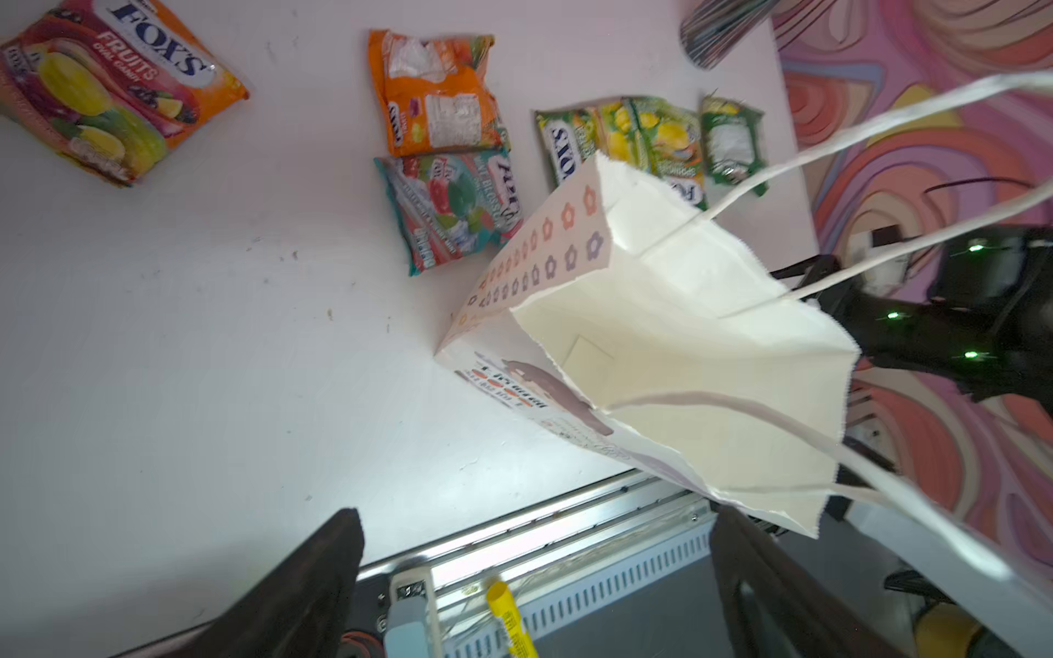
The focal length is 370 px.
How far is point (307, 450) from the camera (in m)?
0.355
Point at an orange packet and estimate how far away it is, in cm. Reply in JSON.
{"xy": [436, 99], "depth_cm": 38.9}
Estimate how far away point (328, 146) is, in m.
0.388
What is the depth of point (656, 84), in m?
0.560
